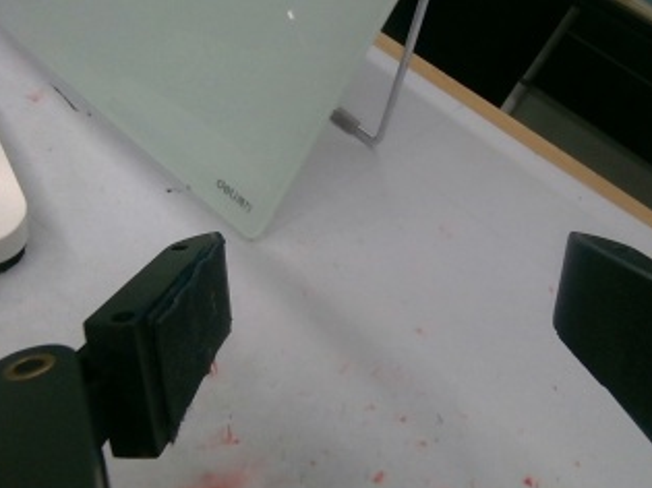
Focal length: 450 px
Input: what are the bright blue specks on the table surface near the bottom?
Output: The specks near the bottom are red, not blue, and look like small marks or bits of residue.
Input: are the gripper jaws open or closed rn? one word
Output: Open
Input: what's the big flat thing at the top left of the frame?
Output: It's a pale green, glassy-looking board propped up on the table.
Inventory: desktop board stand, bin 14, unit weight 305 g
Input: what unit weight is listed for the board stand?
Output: 305 g
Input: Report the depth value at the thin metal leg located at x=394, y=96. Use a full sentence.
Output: In this image, the depth of the thin metal leg located at x=394, y=96 is roughly 26.9 centimetres.
